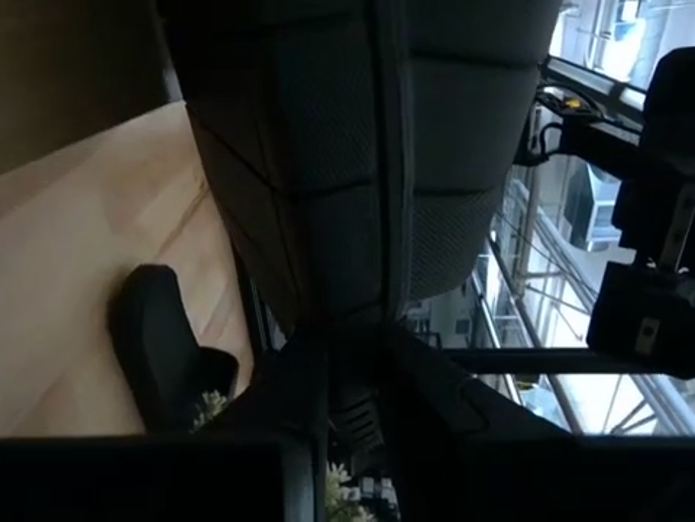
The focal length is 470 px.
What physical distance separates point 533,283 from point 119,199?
5043 millimetres

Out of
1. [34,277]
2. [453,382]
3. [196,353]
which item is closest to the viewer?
[453,382]

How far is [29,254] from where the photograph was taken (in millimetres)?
267

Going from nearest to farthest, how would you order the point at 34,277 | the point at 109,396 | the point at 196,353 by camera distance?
the point at 34,277 → the point at 109,396 → the point at 196,353

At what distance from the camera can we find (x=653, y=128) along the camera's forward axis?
28.4 cm

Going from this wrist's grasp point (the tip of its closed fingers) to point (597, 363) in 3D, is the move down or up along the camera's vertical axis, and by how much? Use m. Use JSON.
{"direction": "down", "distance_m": 0.143}

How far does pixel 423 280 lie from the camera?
0.337 ft

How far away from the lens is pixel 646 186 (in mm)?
315

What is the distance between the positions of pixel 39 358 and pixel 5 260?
0.066 metres

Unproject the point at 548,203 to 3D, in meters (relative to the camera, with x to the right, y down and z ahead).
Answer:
(1.979, -0.567, 4.842)

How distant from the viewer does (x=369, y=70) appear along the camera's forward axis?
3.03 inches

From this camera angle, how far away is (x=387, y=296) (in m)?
0.098

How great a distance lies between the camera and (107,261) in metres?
0.355

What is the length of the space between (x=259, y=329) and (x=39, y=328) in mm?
525

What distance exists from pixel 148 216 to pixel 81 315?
5.38 inches

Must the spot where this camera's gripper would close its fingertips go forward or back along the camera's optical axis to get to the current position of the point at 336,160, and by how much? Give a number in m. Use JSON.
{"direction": "back", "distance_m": 0.027}

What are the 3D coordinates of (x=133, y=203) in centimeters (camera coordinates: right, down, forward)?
(-18.9, -5.1, 39.9)

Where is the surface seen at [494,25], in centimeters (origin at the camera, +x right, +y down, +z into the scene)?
(2.4, -4.0, 8.1)

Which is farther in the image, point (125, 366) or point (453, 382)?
point (125, 366)

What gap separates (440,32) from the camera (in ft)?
0.259

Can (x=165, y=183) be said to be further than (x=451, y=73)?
Yes

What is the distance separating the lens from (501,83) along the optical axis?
0.286 feet

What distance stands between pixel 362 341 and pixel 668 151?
0.842ft

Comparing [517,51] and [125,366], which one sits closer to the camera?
[517,51]

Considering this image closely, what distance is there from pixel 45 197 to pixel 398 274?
28.0cm

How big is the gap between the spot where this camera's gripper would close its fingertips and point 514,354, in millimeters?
748

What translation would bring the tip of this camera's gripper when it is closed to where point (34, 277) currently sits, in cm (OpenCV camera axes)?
(-19.3, -1.0, 16.1)
